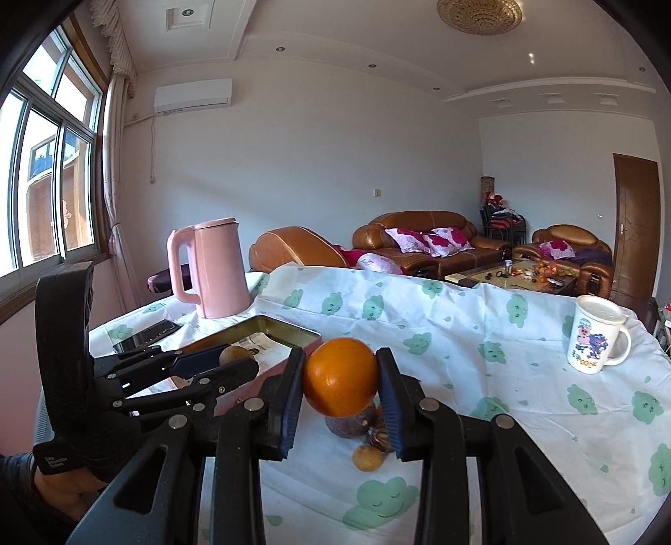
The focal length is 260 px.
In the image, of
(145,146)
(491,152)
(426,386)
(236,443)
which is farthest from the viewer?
(491,152)

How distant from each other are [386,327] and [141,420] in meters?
0.413

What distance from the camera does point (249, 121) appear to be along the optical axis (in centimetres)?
212.1

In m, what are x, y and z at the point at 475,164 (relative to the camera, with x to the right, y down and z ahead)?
(2.471, -2.240, 3.796)

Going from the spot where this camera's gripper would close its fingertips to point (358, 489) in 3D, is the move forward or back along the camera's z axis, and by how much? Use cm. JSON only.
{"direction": "forward", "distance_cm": 4.0}

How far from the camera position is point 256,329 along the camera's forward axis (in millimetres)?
433

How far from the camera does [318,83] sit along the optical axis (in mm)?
2303

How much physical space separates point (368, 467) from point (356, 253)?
1758 millimetres

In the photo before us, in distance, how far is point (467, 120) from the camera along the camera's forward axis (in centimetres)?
350.2

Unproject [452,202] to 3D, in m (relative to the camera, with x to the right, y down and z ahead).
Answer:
(1.823, -1.384, 3.675)

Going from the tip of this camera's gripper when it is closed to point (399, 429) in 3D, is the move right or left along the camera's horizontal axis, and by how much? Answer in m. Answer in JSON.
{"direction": "right", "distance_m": 0.018}

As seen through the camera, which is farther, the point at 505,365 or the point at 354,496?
the point at 505,365

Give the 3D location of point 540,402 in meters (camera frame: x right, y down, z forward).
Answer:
(0.247, 0.140, 0.219)

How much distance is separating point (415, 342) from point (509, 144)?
4862mm

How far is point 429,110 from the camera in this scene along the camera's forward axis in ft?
10.166

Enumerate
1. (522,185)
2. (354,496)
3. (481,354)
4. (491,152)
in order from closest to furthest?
(354,496)
(481,354)
(522,185)
(491,152)

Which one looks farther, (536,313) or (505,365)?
(536,313)

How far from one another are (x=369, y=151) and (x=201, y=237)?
2916 millimetres

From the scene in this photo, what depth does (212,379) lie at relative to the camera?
0.483 ft

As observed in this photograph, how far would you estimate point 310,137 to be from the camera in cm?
247.2

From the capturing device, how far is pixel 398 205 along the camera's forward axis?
10.545 ft

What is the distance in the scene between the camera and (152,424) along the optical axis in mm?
92

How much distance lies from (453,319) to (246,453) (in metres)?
0.445

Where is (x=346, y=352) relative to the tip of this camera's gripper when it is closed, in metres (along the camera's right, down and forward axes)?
(0.002, -0.010, -0.022)

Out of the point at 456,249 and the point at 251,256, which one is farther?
the point at 456,249

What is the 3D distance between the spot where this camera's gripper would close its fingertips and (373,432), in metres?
0.123

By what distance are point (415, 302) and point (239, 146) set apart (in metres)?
2.493
